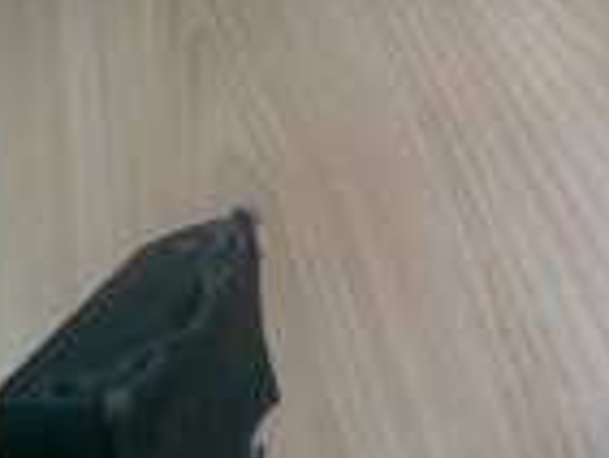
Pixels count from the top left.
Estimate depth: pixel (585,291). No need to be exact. 22 cm.
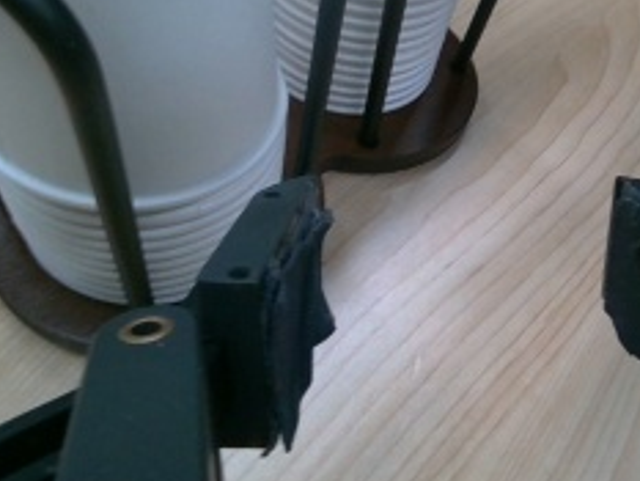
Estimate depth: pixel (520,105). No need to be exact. 27 cm.
